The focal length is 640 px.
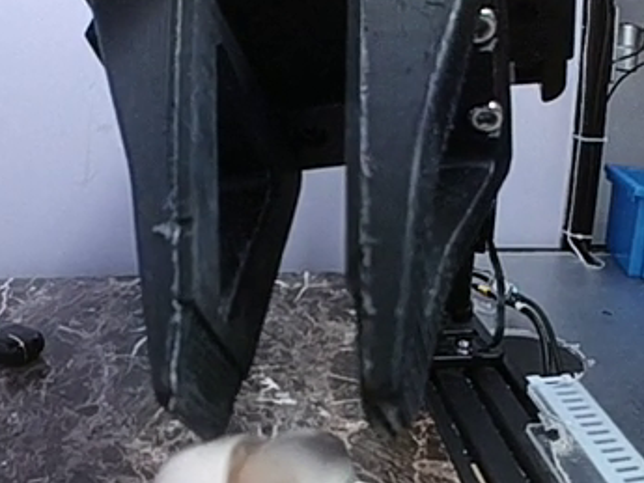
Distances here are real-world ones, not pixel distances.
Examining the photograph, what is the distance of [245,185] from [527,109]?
70.5 centimetres

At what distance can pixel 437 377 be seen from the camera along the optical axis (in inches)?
18.74

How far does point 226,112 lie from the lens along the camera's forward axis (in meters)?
0.116

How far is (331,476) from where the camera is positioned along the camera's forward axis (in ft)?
0.263

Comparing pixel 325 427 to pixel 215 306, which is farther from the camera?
pixel 325 427

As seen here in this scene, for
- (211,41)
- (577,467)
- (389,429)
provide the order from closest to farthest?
(389,429)
(211,41)
(577,467)

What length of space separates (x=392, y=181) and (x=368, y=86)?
0.014 m

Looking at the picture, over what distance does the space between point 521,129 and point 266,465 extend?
753 millimetres

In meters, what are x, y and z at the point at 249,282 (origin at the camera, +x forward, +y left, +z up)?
(0.109, 0.012, -0.007)

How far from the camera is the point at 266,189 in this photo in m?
0.128

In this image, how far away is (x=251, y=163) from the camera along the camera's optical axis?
0.127 metres

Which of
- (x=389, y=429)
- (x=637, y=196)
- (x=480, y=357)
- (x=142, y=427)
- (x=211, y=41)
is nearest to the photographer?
(x=389, y=429)

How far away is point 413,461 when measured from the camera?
1.224 feet

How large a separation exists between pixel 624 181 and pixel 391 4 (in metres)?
0.738

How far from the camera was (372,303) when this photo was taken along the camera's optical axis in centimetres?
7.5

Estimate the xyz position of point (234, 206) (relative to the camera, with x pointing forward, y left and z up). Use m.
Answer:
(0.124, 0.017, 0.007)

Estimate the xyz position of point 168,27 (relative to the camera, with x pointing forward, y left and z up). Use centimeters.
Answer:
(9.4, 2.4, 3.4)

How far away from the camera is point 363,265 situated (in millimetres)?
76

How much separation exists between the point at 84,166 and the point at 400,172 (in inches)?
28.39

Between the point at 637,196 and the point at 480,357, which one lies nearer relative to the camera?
the point at 480,357

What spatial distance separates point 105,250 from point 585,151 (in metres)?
0.613

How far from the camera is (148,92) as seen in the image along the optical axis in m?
0.092
